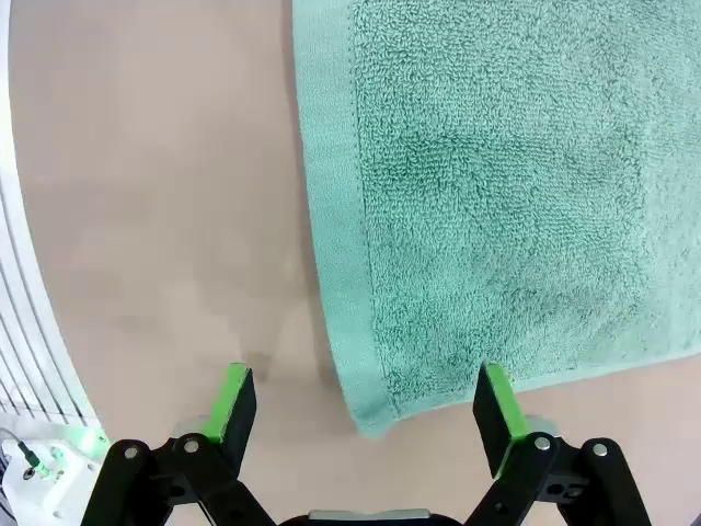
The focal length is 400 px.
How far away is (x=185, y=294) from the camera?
0.135 m

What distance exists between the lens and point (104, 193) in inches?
4.69

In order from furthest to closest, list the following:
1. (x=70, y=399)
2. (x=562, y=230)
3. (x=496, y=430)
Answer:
(x=70, y=399) → (x=562, y=230) → (x=496, y=430)

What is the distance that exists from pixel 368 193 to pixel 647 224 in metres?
0.118

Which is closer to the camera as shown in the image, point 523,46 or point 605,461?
point 605,461

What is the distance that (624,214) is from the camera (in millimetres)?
130

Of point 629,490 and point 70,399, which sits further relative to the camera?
point 70,399

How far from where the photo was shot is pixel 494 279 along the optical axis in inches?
5.43

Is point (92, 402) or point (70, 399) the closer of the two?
point (92, 402)

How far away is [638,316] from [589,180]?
7.4cm

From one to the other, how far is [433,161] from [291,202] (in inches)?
1.84

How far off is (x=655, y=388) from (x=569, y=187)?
0.142 metres

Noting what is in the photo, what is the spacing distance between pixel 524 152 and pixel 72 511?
0.484 metres

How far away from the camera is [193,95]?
4.31 inches

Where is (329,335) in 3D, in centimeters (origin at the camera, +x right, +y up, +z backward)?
(-0.8, -2.3, -14.2)

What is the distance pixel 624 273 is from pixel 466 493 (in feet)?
0.462

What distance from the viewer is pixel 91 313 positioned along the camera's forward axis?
0.137 meters

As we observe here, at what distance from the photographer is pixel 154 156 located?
4.56 inches

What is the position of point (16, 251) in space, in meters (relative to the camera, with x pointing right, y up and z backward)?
(-0.299, 0.018, -0.264)

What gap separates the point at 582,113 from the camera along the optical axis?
0.116 meters

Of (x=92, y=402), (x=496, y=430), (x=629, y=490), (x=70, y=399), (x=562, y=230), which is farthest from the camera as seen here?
(x=70, y=399)

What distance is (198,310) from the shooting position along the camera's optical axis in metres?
0.138

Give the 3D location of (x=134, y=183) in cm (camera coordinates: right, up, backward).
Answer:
(-7.4, 3.0, -11.9)
